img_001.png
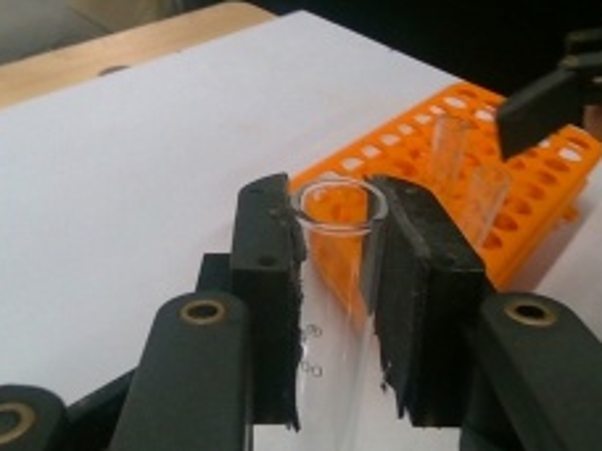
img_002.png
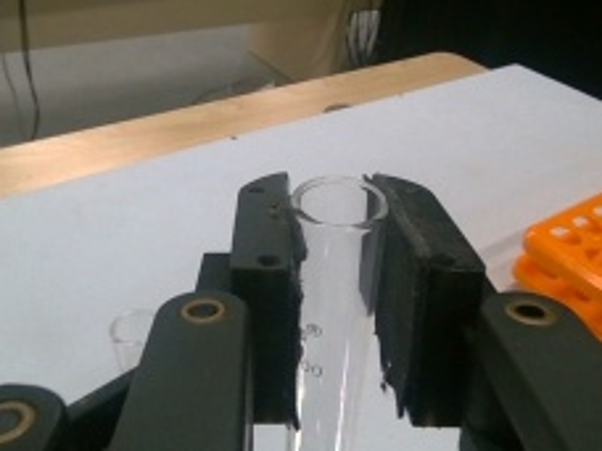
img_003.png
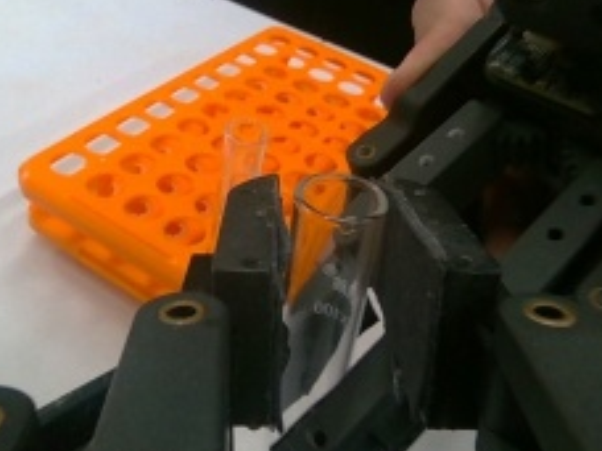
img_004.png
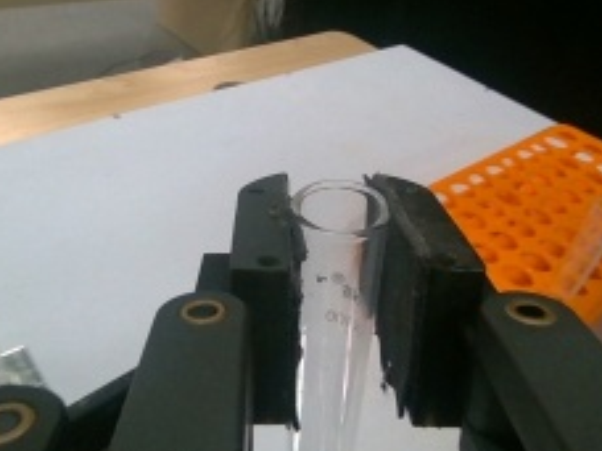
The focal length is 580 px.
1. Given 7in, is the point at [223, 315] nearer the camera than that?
Yep.
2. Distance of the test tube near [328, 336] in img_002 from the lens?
Around 3.9in.
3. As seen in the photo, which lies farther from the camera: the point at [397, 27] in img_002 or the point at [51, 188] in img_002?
The point at [397, 27] in img_002.
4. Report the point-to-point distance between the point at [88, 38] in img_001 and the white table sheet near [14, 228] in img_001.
Around 72.3in.
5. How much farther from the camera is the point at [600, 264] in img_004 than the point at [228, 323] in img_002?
10.9in.
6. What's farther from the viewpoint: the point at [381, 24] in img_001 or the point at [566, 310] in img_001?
The point at [381, 24] in img_001.
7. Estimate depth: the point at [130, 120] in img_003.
Around 11.7in.
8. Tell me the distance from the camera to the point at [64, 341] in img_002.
Around 11.7in.
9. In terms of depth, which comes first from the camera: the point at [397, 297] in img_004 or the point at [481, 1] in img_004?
The point at [397, 297] in img_004.
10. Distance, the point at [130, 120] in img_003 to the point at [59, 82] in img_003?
Around 5.1in.
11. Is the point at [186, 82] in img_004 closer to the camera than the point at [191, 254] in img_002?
Nope.
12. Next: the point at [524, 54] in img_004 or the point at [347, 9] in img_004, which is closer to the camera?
The point at [524, 54] in img_004.
